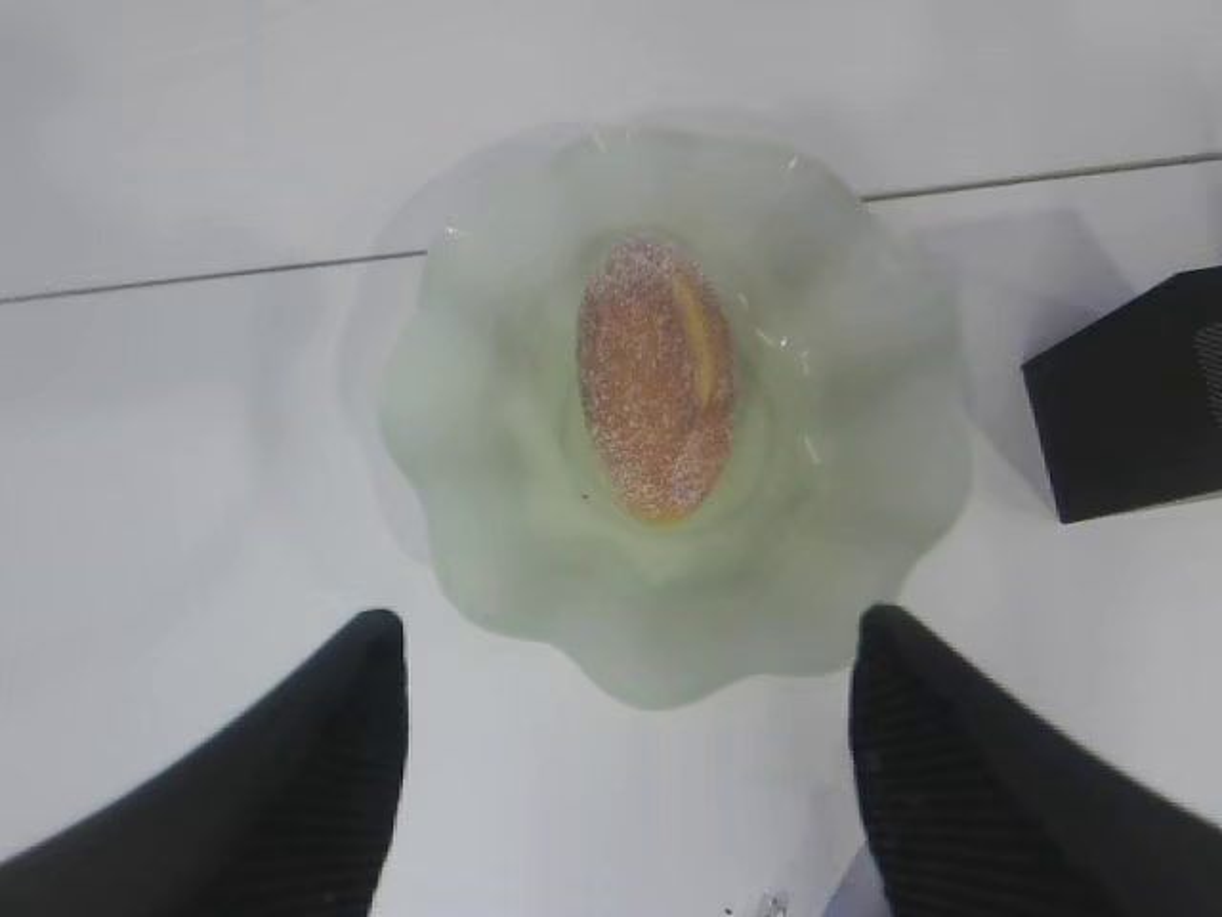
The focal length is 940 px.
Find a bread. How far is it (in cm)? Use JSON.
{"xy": [655, 344], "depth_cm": 33.9}
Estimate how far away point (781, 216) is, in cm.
37.8
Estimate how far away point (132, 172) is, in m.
0.414
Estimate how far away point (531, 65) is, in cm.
43.0
